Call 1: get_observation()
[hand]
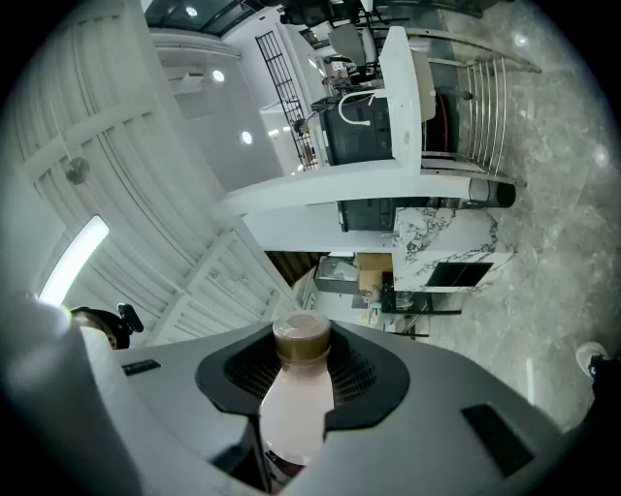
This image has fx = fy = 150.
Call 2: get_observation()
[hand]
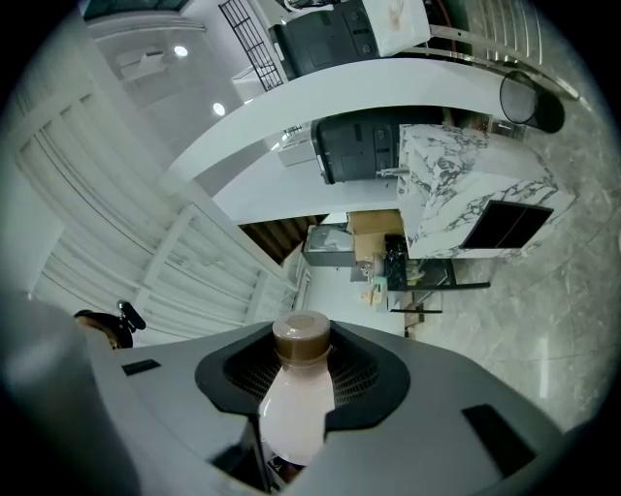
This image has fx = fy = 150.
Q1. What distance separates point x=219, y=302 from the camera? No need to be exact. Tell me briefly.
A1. That's 6 feet.

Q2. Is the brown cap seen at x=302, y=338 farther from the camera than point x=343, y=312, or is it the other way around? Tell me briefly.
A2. Point x=343, y=312 is farther.

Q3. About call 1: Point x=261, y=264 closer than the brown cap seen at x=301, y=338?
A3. Nope.

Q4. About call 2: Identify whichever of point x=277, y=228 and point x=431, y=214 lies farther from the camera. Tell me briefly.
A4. Point x=277, y=228 is further.

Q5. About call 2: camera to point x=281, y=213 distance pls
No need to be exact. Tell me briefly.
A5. Roughly 5 feet from the viewpoint.

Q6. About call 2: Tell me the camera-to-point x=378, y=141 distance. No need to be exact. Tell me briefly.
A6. Depth: 3 feet.

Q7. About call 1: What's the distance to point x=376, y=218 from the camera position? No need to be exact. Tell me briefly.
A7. Point x=376, y=218 sits about 5 feet away.

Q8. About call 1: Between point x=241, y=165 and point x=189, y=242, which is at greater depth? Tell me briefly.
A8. I'd go with point x=241, y=165.

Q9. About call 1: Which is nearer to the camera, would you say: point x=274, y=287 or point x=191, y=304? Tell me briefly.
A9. Point x=191, y=304 is nearer.

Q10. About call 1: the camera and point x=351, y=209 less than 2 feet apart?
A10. Nope.

